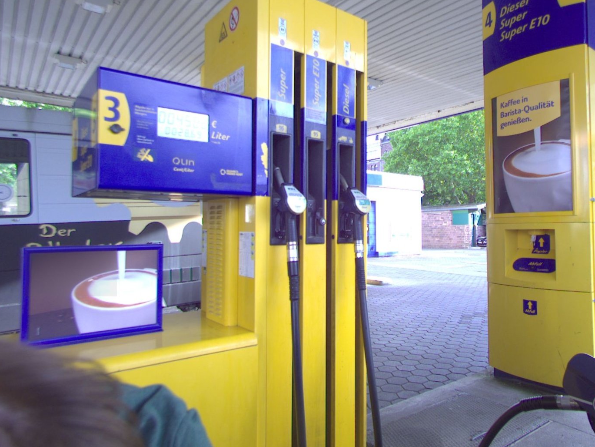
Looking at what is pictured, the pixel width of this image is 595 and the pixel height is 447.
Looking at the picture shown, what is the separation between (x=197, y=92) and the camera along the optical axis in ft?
4.38

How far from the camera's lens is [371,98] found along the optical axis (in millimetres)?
1753

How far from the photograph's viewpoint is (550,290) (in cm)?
1024

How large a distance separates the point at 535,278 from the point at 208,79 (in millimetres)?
14263

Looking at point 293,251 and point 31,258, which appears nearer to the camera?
point 31,258

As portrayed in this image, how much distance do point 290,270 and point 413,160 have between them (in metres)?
24.5

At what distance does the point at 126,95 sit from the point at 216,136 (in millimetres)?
265

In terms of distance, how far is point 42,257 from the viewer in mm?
4698

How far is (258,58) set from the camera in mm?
1660

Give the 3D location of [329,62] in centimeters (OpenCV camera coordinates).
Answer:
(12, -58, 160)

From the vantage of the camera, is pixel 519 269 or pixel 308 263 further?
pixel 519 269

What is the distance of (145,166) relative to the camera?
3.98 ft

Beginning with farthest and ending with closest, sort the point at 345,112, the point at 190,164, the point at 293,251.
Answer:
the point at 293,251
the point at 345,112
the point at 190,164

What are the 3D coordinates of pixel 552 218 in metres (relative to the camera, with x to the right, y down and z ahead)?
(1.99, -0.03, 3.20)

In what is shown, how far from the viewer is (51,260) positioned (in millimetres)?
4739

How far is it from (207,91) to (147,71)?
0.59 ft

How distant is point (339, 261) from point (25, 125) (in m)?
7.35

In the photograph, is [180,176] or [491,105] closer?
[180,176]

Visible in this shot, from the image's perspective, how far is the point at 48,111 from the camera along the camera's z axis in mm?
4855

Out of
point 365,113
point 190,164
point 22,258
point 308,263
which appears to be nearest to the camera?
point 190,164

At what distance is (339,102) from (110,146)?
3.19ft

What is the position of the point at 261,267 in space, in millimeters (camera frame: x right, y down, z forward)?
(-1415, 1686, 17664)

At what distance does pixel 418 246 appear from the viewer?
25.0m
